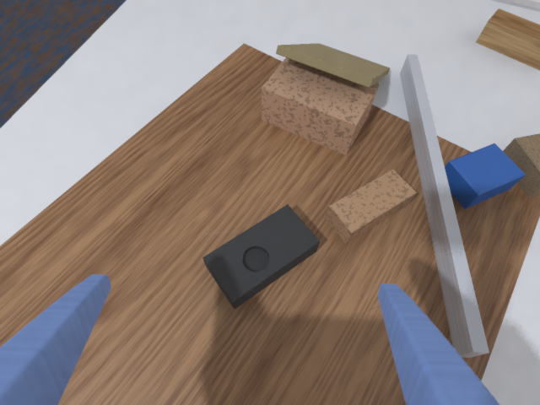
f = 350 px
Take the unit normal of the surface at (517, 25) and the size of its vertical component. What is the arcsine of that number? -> 90°
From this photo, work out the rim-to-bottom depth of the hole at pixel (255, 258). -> 0.4 cm
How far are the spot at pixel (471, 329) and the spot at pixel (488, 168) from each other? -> 12.4 cm
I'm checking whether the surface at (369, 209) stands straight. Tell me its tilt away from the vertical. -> 90°
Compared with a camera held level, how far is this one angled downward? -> 59°
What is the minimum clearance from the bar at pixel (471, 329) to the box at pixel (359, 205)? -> 1.4 cm
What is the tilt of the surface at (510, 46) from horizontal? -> 90°
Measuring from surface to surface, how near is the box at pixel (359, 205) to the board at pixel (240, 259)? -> 2.1 cm
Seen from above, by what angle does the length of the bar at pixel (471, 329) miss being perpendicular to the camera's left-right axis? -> 1°
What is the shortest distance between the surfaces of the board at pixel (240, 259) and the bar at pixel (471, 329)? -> 8.5 cm
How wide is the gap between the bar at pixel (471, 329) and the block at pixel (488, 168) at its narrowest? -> 0.4 cm
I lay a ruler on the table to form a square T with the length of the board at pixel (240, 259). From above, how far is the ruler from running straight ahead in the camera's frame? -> 36°
